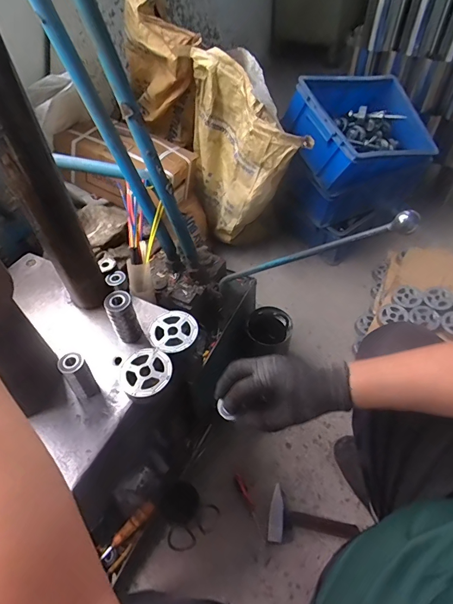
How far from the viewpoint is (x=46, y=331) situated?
0.64 m

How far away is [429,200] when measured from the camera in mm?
1409

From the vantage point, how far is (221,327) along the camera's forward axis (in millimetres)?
872

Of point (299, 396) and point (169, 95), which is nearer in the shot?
point (299, 396)

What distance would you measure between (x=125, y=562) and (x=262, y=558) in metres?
0.29

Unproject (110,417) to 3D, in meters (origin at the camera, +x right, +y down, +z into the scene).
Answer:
(-0.167, 0.167, 0.544)

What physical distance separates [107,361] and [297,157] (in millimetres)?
864

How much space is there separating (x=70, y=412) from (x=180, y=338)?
191mm

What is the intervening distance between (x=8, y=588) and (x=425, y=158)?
140.6cm

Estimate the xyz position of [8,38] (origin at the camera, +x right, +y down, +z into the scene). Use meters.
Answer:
(-0.540, -0.653, 0.937)

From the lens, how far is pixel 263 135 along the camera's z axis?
3.100 ft

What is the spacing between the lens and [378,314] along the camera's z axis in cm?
110.1

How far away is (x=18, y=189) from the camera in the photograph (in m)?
0.48

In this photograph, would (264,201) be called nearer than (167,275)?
No

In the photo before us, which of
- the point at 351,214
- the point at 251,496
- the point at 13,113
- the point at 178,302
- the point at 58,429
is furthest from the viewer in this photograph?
the point at 351,214

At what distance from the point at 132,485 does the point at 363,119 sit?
3.964 ft

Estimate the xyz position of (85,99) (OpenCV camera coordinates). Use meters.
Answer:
(-0.210, -0.302, 0.564)

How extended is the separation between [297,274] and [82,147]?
77.8 cm

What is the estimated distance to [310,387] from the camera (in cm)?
47.2

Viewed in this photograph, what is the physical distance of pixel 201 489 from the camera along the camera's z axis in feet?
2.87

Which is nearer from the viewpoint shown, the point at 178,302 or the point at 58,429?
the point at 58,429

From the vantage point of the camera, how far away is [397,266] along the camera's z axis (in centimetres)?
122.7

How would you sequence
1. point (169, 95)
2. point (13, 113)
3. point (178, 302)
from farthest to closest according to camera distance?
point (169, 95)
point (178, 302)
point (13, 113)
